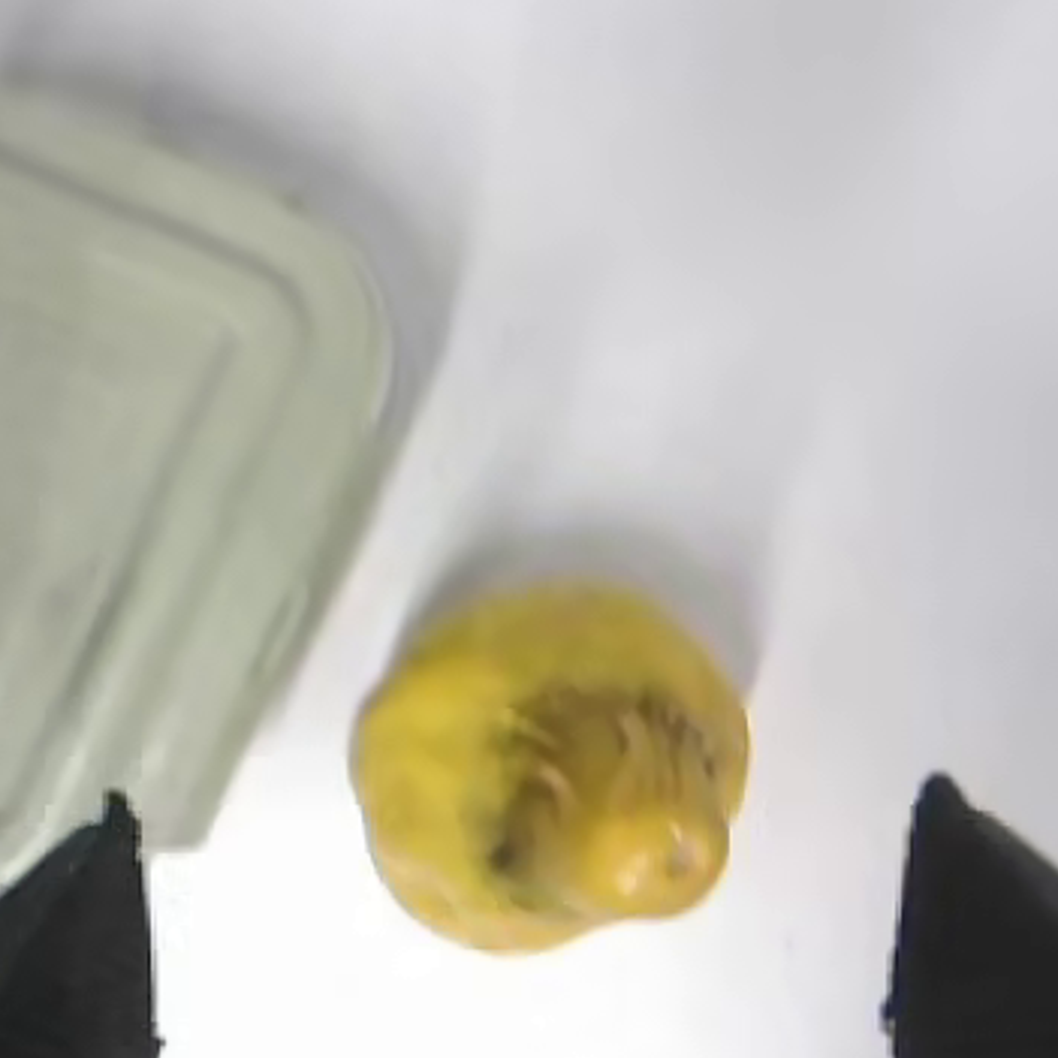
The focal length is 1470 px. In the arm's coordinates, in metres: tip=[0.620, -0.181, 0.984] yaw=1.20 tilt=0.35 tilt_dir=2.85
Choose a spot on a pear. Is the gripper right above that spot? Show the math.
Pear: pixel (556, 767)
Going straight down, the gripper lands at: (529, 684)
Gap right in the picture ≈ 0.005 m
Gap up in the picture ≈ -0.012 m
Picture right, in the arm's axes = (cos(yaw), sin(yaw)) = (cos(1.20), sin(1.20)) = (0.362, 0.932)
Picture up, in the arm's axes = (-sin(yaw), cos(yaw)) = (-0.932, 0.362)
Move = gap right × picture right + gap up × picture up = 0.005 × (0.362, 0.932) + (-0.012) × (-0.932, 0.362) = (0.013, 0.000) m
New position = tip + move = (0.620, -0.181) + (0.013, 0.000) = (0.633, -0.181) m
Length of the move = √(0.013² + 0.000²) = 0.013 m
Lined up (within 0.02 m)? 0.013 < 0.02, so yes
